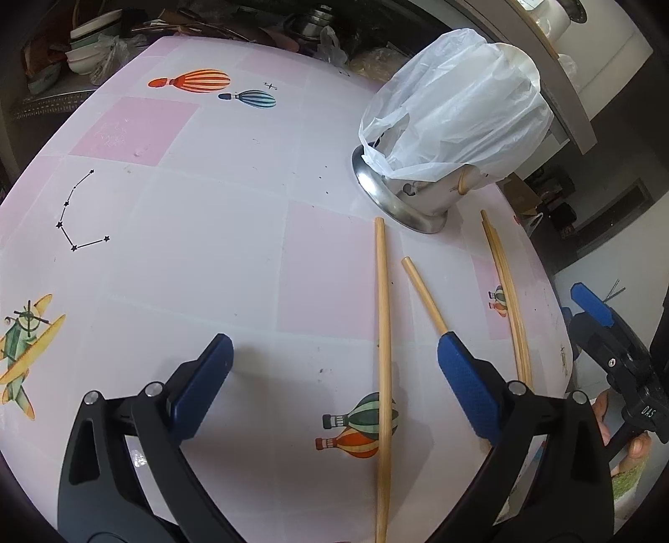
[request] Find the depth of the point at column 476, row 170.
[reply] approximately 154 mm
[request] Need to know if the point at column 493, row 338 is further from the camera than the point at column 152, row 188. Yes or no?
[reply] yes
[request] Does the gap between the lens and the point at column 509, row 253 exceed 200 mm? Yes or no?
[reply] yes
